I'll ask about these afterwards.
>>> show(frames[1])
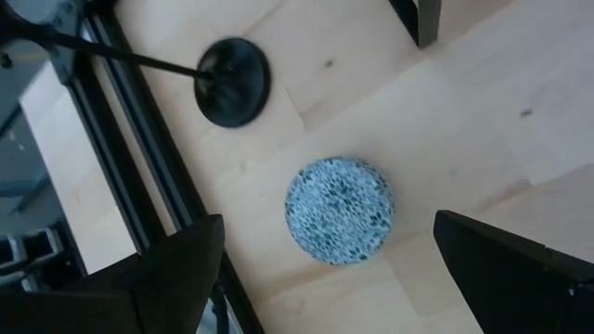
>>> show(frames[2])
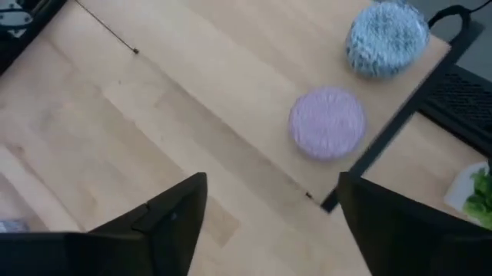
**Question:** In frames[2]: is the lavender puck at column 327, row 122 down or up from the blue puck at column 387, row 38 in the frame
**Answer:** down

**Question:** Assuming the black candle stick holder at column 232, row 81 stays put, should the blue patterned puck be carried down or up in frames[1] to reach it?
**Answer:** up

